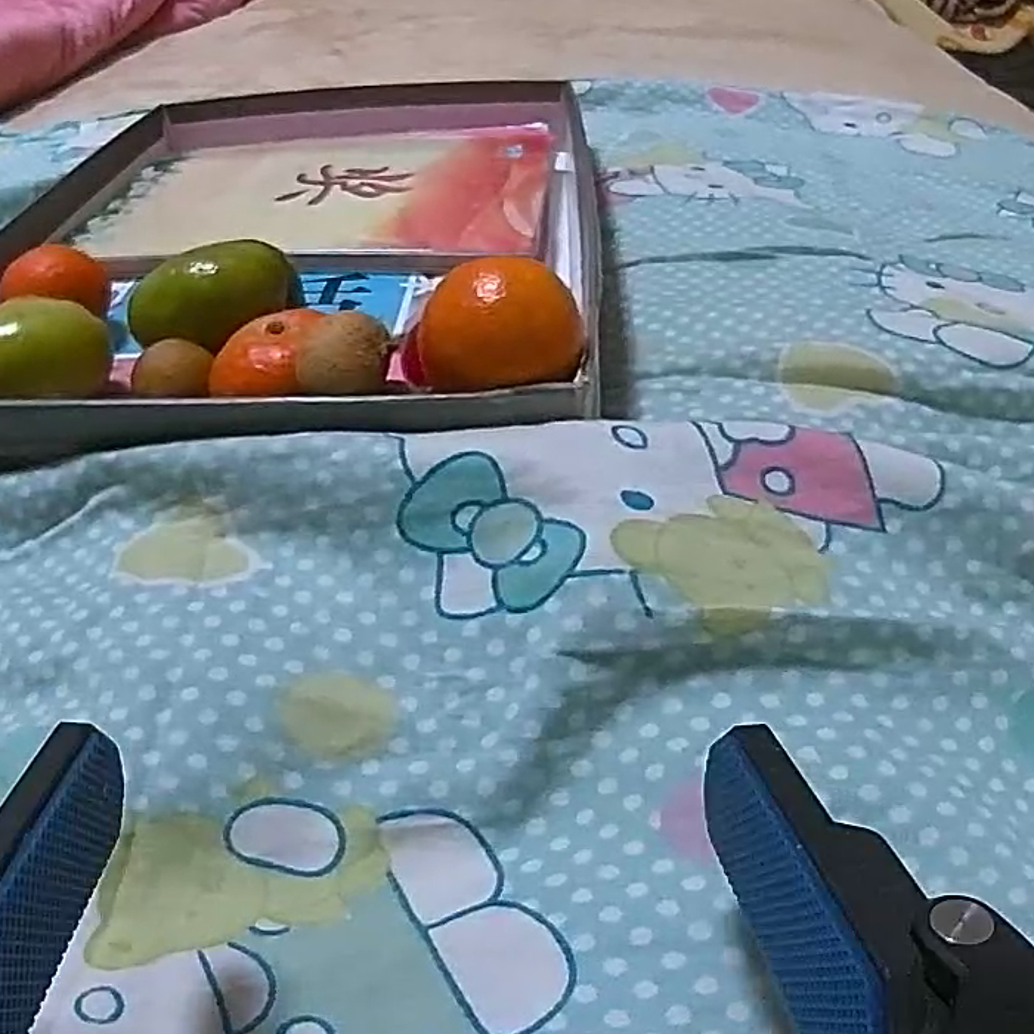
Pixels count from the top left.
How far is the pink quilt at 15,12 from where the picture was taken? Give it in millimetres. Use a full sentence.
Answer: Seen from the camera, the pink quilt at 15,12 lies at a depth of 671 mm.
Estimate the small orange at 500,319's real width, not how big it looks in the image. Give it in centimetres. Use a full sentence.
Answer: The estimated width of the small orange at 500,319 is 3.8 cm.
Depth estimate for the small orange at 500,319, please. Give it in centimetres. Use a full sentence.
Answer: The camera is separated from the small orange at 500,319 by 19.9 cm.
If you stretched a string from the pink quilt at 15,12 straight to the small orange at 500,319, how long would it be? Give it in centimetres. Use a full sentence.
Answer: The distance separating the pink quilt at 15,12 and the small orange at 500,319 is roughly 71.9 cm.
